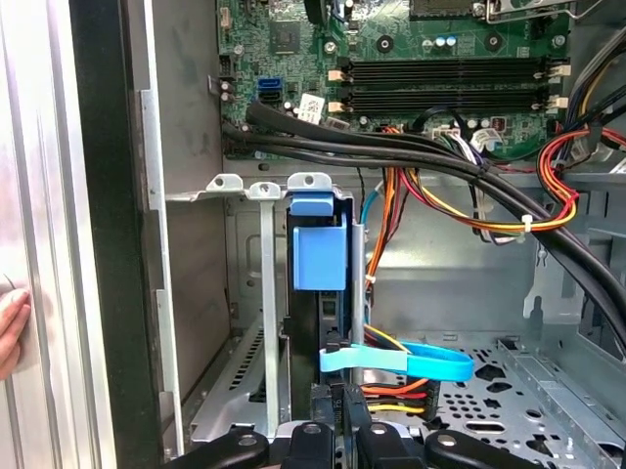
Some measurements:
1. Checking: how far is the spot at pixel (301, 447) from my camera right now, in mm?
100 mm
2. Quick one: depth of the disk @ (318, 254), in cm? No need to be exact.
16 cm
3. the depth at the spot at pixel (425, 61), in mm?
270 mm
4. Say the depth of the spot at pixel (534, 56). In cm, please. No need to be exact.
27 cm
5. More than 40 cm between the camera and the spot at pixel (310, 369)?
no
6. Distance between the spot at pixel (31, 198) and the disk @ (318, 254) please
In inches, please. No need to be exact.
12 in
